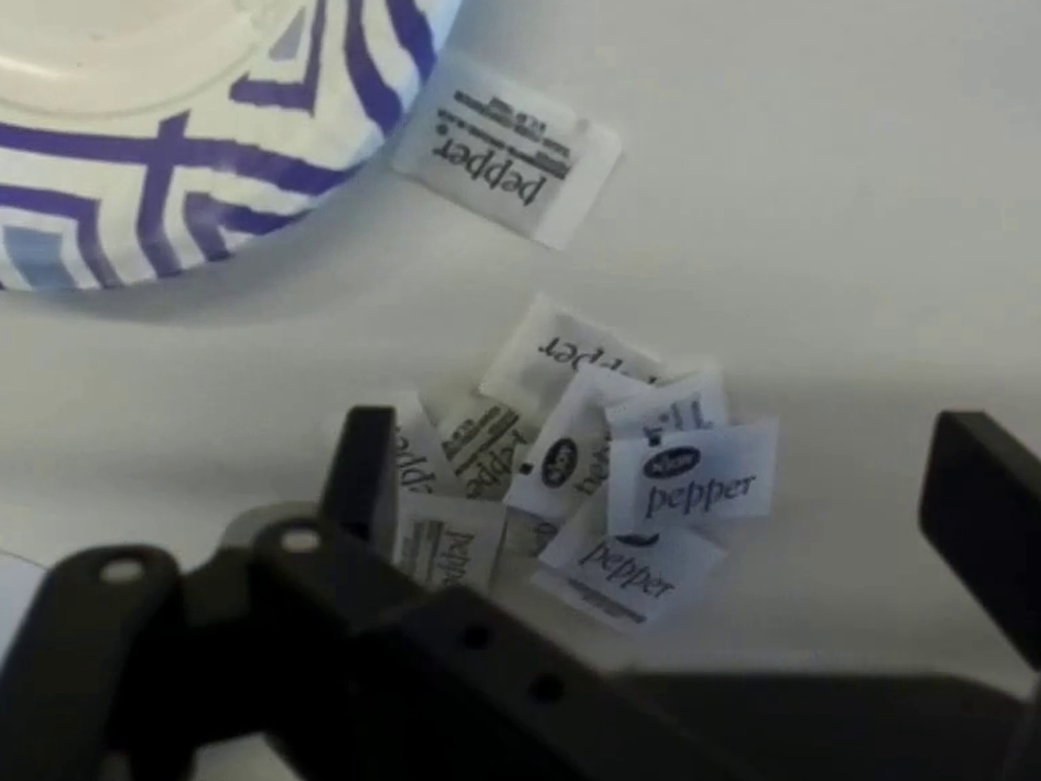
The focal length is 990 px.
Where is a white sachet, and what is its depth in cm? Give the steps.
Pixel: (689, 476)
Edges: (608, 491), (774, 469)
Span in the image = √((774 − 608)² + (491 − 469)²) = 167 px
Real span ≈ 3.7 cm
Depth = focal length × real span / span in the image = 990 × 3.7 / 167 = 21.9 cm
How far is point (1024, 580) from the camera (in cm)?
13.2
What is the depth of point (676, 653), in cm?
24.3
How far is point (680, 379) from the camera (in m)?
0.21
